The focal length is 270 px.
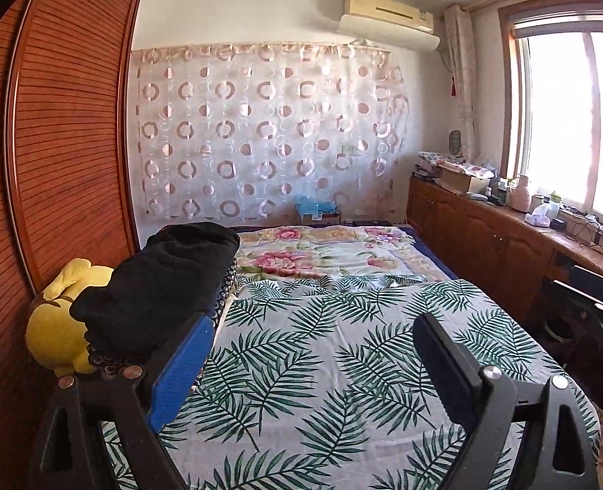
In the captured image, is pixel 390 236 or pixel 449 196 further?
pixel 449 196

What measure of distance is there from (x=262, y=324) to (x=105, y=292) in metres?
0.240

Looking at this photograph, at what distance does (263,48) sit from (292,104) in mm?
520

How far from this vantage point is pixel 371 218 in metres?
2.251

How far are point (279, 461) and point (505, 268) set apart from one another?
153.7cm

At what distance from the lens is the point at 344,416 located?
10.08 inches

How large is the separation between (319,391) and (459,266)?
168.6 cm

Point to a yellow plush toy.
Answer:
(62, 328)

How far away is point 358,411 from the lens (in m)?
0.262

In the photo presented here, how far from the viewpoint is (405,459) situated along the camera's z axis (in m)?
0.196

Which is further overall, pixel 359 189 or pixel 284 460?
pixel 359 189

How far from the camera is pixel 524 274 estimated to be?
1054 millimetres

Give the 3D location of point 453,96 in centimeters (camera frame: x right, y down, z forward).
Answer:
(134.6, -133.7, 186.1)

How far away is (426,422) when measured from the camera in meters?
0.235

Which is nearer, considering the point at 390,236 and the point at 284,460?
the point at 284,460

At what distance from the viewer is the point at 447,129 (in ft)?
6.743

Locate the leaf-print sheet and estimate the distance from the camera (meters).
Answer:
[319, 345], 0.366 meters

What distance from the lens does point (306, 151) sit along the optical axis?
1.985 meters

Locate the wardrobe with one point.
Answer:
(57, 136)

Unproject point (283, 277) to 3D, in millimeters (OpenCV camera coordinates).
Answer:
(-71, 124, 1037)
